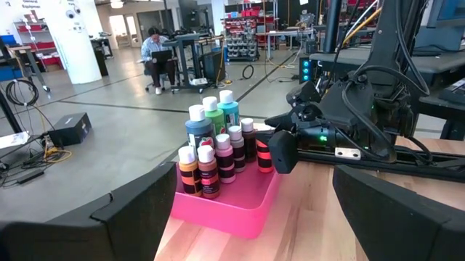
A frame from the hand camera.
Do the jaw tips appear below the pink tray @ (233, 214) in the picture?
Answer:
No.
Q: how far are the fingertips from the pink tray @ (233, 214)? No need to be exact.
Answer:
24 centimetres.
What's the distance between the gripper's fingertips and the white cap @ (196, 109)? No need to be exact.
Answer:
33 centimetres.
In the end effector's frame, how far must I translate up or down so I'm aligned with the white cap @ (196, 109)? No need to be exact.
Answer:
Move 5 centimetres down.
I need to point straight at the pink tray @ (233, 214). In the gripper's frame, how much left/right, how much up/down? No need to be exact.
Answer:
Left by 1 centimetre / down by 17 centimetres.
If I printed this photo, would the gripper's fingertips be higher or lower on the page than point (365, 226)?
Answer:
The gripper's fingertips are higher in the photo.
